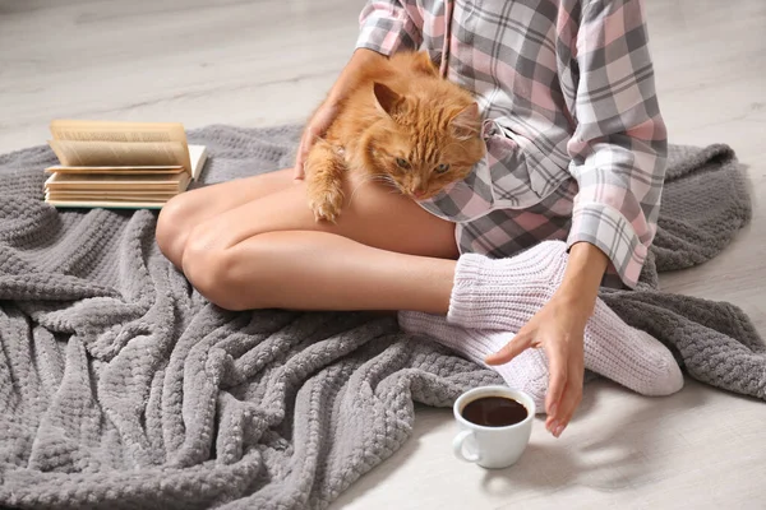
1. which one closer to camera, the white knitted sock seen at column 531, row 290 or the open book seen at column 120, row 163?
The white knitted sock
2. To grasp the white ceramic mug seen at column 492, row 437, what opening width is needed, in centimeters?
8.5 centimeters
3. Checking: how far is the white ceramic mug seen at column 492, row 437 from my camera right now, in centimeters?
138.1 centimeters
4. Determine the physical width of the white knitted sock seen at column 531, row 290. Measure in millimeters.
103 millimeters
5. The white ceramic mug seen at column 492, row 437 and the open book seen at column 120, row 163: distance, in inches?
28.1 inches
